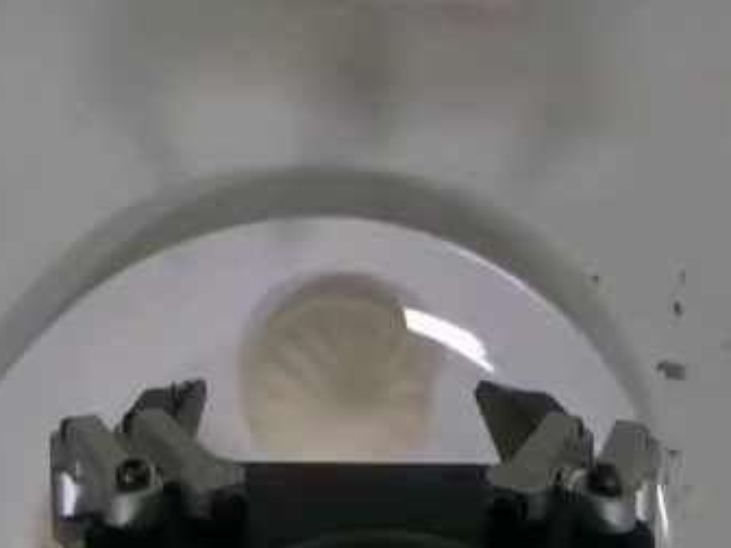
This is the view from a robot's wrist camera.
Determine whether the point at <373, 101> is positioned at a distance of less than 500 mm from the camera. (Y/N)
Y
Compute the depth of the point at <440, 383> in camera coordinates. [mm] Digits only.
322
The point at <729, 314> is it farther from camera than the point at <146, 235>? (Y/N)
Y
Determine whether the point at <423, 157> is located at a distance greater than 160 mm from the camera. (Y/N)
Y
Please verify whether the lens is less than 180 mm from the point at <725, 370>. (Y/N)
N
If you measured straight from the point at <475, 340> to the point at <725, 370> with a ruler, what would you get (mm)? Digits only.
129
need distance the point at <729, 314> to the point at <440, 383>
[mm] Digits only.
148
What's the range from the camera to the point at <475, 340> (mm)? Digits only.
321
